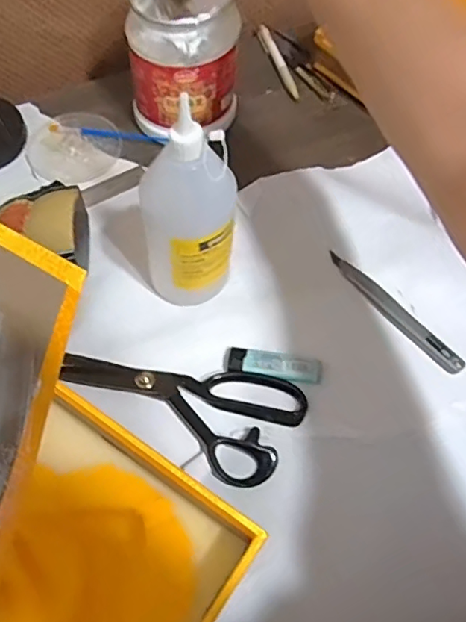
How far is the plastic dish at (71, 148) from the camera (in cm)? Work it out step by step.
Edges: (25, 147), (122, 147)
Actual size ≈ 10.8 cm
Apparent size = 122 - 25 = 97 px
Focal length ≈ 540 px
Distance from the camera = focal length · actual size / apparent size = 540 · 10.8 / 97 = 60.1 cm
